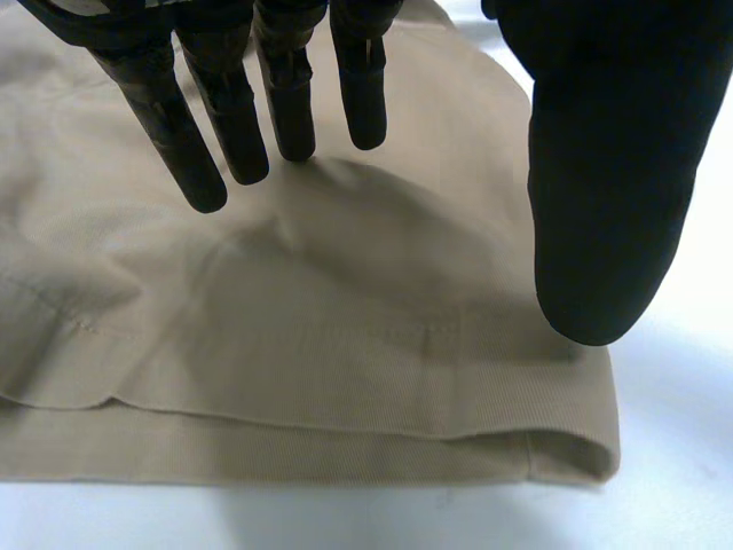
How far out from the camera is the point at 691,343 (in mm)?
166

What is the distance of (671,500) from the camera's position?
5.46 inches

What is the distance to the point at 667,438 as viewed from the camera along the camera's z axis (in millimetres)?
148

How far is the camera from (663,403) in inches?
6.08

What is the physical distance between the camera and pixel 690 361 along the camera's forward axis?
0.162 m

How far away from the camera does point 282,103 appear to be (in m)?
0.159

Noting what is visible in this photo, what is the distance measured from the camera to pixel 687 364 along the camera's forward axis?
162mm

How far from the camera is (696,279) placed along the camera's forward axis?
0.179 m
